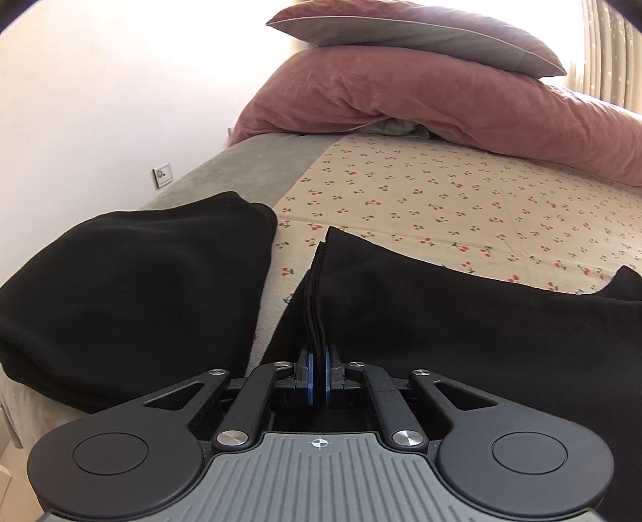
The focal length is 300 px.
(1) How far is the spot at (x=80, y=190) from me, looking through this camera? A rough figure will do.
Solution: Approximately 71 cm
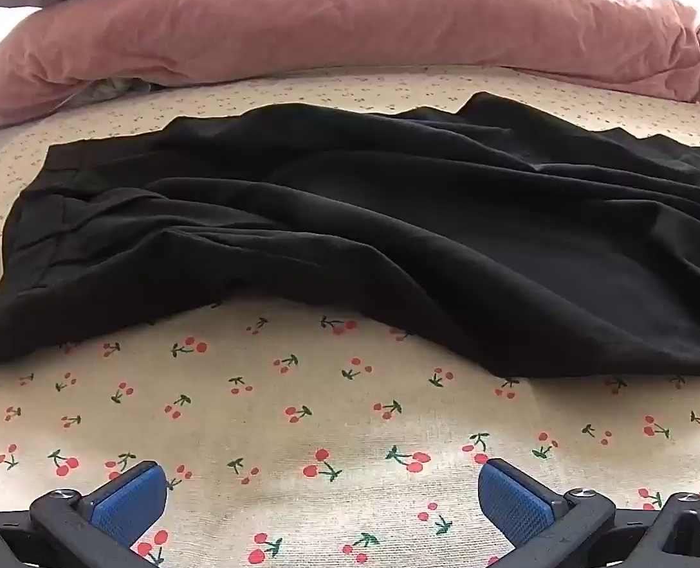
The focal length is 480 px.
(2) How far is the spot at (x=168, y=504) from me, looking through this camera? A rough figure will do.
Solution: Approximately 16 cm
